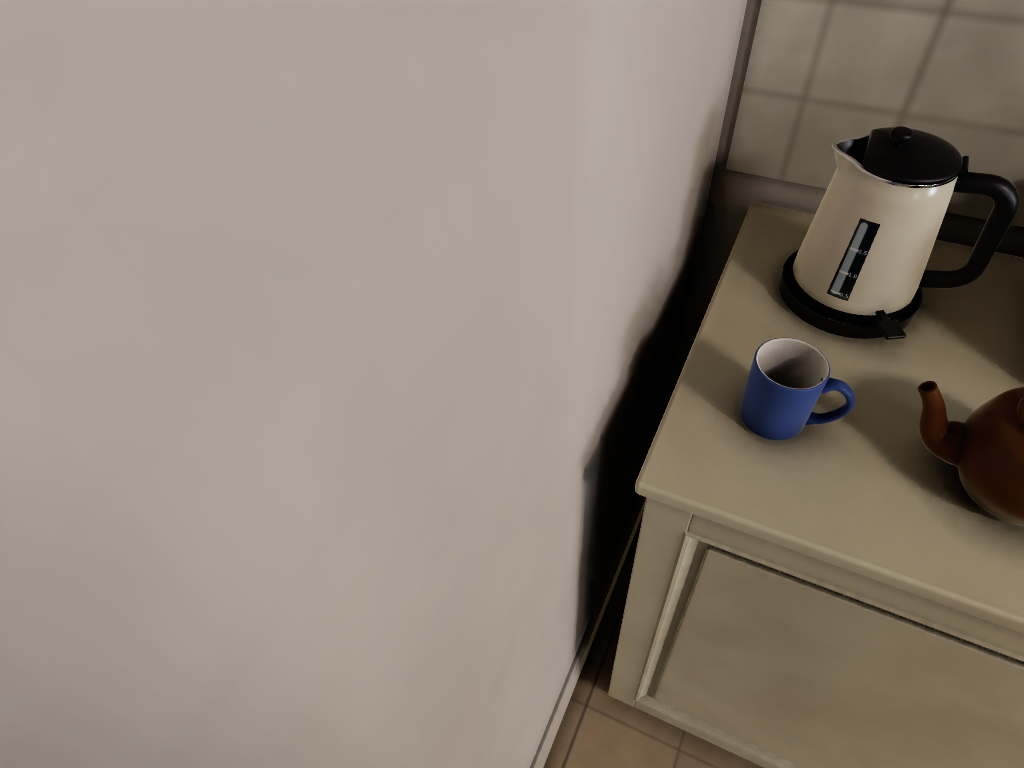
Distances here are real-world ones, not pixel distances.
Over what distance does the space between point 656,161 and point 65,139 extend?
630mm

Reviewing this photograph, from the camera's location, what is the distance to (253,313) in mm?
220

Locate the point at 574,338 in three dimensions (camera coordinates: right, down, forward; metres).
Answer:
(0.057, -0.041, 0.609)

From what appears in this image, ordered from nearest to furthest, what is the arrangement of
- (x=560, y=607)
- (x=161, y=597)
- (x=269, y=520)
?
(x=161, y=597), (x=269, y=520), (x=560, y=607)

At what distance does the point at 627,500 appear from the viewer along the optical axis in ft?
4.665

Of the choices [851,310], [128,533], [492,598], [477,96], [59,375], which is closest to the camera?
[59,375]

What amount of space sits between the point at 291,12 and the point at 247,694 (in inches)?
10.33

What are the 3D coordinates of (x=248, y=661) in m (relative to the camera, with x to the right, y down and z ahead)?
(-0.110, 0.116, 0.279)

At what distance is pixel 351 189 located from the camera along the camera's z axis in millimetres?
247

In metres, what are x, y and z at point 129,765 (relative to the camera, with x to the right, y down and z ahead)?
(-0.132, 0.132, 0.231)

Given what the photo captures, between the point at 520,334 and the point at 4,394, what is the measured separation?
341 millimetres

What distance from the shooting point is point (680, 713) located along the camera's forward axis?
127.6 cm

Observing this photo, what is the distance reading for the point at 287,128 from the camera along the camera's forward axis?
0.209 meters

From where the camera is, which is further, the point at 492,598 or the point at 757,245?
the point at 757,245

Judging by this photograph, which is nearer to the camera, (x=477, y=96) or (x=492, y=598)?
(x=477, y=96)

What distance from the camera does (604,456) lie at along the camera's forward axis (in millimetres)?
967

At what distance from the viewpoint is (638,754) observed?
4.458 ft

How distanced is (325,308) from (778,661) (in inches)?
36.36

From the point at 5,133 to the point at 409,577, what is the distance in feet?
1.081

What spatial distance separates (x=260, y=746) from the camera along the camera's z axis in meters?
0.310

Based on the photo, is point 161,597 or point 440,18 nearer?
point 161,597

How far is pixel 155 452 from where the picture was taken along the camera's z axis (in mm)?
200

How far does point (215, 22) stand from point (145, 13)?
0.83 inches
